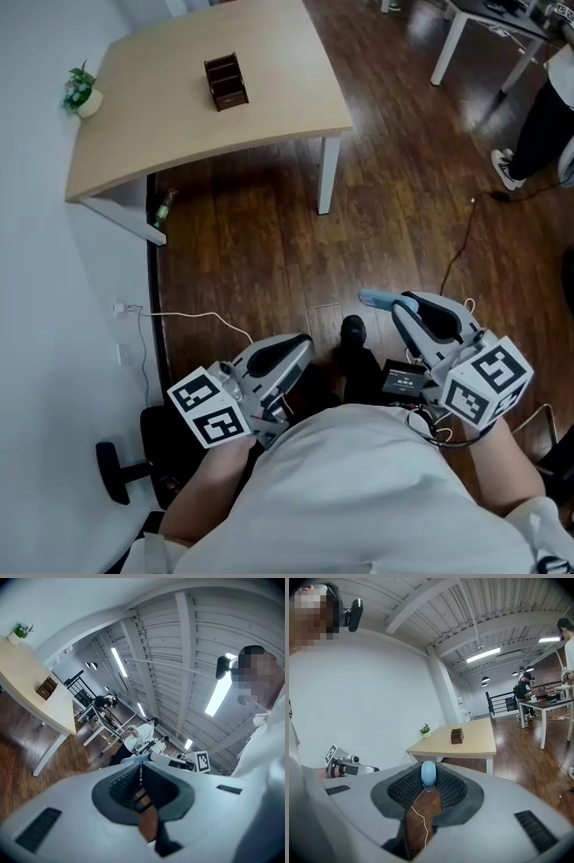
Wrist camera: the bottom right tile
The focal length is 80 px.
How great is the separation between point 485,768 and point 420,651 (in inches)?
104.07

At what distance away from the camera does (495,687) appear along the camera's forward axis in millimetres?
4564

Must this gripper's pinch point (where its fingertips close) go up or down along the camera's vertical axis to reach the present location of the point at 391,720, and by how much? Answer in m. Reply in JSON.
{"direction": "up", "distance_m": 0.051}

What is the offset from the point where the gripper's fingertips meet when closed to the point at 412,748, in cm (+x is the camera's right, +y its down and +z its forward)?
(-23.7, 30.8, 95.6)

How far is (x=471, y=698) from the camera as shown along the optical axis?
5.386 m

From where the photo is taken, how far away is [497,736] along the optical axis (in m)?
1.814

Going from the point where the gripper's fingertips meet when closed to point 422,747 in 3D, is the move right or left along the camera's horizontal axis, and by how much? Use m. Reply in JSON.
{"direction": "left", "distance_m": 0.103}

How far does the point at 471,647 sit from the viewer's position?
2.294 metres

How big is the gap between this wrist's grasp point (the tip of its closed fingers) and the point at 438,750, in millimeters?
722

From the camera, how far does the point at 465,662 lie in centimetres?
315.5

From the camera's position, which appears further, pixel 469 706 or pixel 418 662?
pixel 469 706

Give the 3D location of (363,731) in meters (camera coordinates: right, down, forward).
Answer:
(-0.670, 0.107, 0.699)

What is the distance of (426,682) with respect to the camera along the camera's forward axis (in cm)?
174.2

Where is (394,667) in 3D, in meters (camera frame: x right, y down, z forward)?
(-0.575, -0.823, 1.130)

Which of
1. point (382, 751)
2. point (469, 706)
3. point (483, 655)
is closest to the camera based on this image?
point (382, 751)

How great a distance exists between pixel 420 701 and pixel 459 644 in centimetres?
181.2

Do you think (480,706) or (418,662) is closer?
(418,662)

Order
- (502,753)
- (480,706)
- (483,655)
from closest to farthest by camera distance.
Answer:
(502,753) → (483,655) → (480,706)

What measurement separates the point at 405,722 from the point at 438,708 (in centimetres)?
97.5

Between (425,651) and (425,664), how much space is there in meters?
0.468

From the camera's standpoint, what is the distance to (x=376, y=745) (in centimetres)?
77.1

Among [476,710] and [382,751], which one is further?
[476,710]

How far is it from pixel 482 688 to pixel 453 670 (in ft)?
9.135

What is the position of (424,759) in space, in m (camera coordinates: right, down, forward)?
(-0.103, 0.628, 1.293)

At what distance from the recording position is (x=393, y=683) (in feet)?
3.544

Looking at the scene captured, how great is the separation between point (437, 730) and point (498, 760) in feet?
3.997

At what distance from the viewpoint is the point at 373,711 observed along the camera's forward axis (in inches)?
32.28
